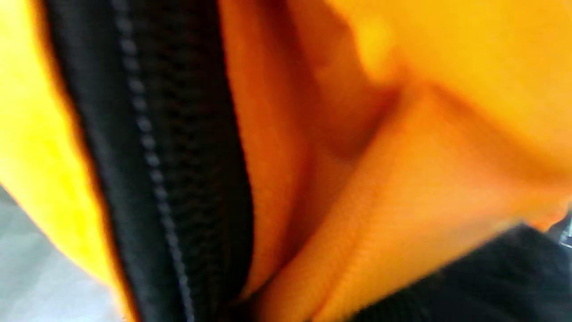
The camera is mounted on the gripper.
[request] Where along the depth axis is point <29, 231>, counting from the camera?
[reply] about 41cm
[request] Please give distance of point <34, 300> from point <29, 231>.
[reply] about 12cm
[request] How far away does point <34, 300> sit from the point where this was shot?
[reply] about 42cm
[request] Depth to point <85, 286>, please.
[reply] about 47cm
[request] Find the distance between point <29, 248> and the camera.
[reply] about 41cm
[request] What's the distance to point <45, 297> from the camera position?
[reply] about 43cm
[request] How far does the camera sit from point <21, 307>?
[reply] about 41cm
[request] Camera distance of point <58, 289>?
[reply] about 44cm
